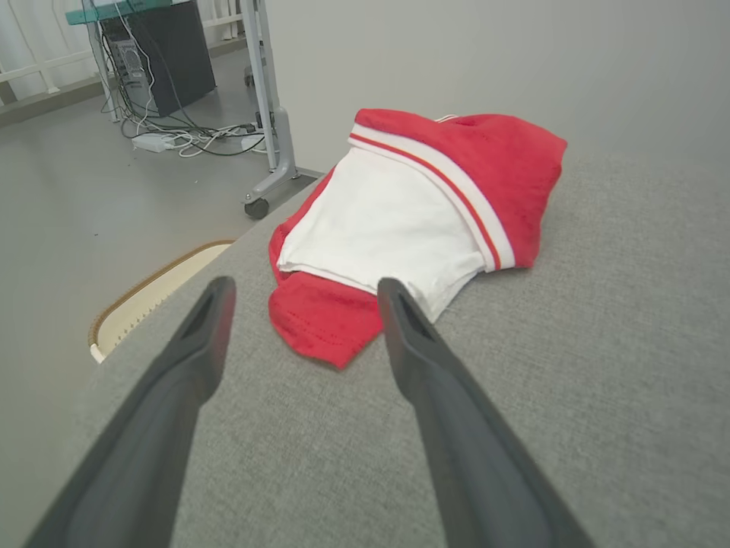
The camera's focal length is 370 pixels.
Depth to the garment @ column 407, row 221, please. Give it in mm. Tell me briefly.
The range from the camera to the garment @ column 407, row 221 is 236 millimeters.
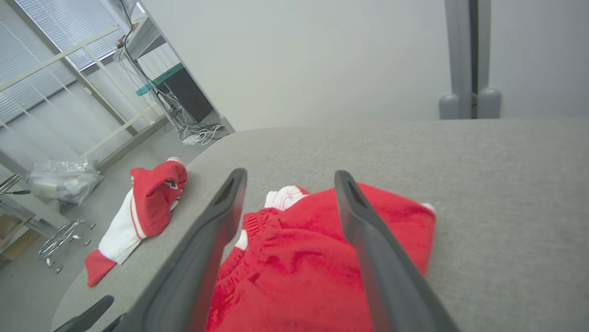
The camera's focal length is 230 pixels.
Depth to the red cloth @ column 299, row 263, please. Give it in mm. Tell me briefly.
The range from the camera to the red cloth @ column 299, row 263 is 137 millimeters.
